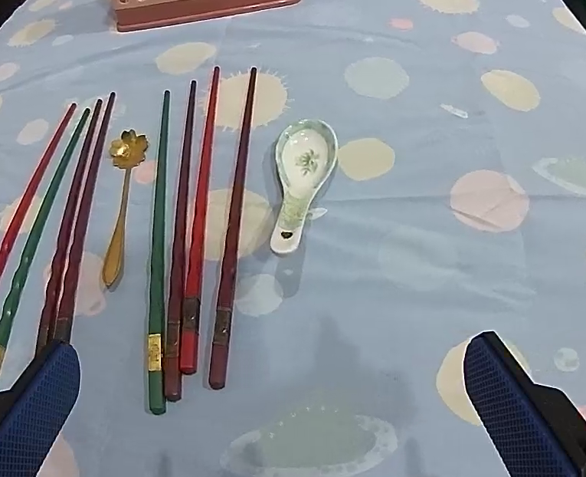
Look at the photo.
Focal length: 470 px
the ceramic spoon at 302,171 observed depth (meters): 0.28
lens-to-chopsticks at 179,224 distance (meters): 0.26
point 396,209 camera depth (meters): 0.26
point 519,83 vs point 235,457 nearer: point 235,457
